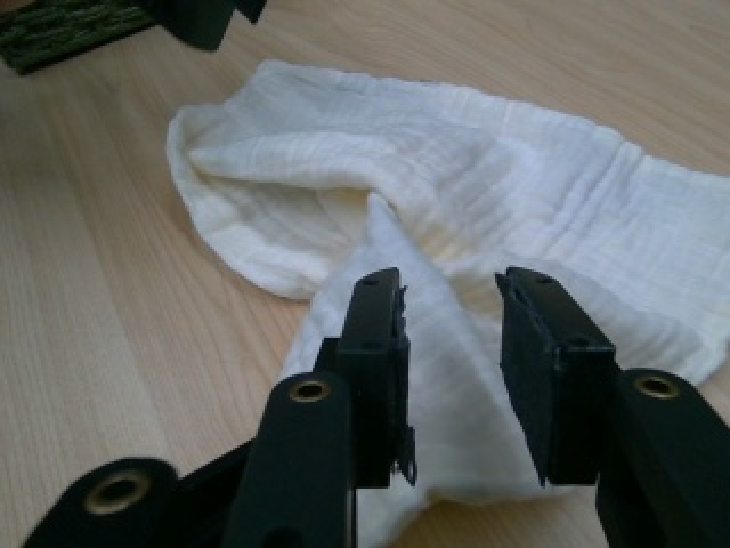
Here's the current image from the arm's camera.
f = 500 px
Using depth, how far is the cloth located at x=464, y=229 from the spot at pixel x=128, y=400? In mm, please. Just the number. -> 138
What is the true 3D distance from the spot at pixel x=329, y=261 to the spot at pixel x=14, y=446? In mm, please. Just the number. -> 127
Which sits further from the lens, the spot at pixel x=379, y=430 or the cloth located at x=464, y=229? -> cloth located at x=464, y=229
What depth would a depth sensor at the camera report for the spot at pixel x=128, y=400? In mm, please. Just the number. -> 184
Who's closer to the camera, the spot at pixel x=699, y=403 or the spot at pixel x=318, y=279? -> spot at pixel x=699, y=403
